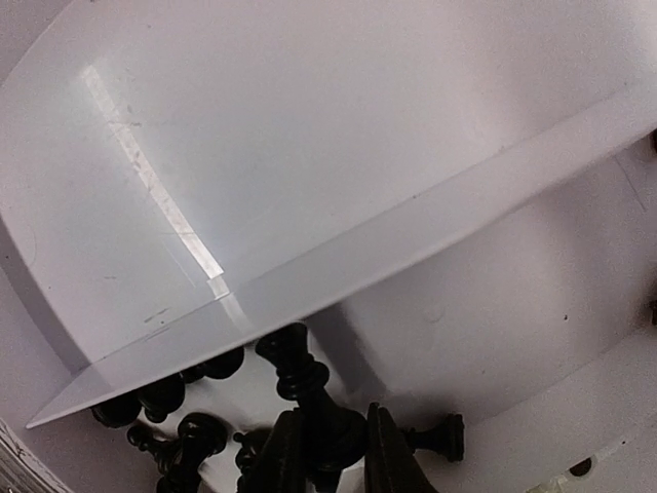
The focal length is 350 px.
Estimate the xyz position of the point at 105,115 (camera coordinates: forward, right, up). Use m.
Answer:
(0.075, -0.059, 0.034)

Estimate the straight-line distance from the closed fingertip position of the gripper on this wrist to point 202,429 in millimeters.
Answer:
45

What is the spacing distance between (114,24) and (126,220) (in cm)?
5.4

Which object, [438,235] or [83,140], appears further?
[83,140]

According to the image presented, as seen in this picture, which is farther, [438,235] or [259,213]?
[259,213]

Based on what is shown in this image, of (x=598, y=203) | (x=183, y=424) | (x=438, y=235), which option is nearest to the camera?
(x=438, y=235)

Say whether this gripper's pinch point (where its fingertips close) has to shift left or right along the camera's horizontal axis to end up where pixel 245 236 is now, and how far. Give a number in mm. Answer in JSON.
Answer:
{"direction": "left", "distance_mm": 22}

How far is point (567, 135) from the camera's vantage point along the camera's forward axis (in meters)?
0.064

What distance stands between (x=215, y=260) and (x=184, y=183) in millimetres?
21

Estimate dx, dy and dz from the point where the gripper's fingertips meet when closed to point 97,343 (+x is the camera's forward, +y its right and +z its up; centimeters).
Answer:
(0.3, -8.0, 1.9)

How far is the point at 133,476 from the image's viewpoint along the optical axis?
102 mm

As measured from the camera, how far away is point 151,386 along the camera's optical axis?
0.088 meters

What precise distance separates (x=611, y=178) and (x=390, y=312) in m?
0.073

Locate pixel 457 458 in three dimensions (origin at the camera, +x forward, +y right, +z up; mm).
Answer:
(88, 39, -65)

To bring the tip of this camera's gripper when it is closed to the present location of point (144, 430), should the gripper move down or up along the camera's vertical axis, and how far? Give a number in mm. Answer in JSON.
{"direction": "down", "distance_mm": 19}

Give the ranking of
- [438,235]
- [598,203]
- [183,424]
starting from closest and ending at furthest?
1. [438,235]
2. [598,203]
3. [183,424]

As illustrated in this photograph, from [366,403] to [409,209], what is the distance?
0.197 ft

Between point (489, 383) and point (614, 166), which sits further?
point (489, 383)

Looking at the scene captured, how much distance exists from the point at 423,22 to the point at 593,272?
8.2 cm

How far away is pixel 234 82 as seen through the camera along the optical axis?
0.073 metres

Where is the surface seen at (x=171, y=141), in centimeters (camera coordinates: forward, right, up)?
(7.7, -3.8, 2.5)

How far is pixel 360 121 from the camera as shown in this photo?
0.074 m

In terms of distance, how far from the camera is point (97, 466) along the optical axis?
91mm

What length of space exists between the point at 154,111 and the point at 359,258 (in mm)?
61

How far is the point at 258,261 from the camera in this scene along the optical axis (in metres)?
0.085

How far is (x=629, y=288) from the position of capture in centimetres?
8.3

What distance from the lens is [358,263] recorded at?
0.203ft
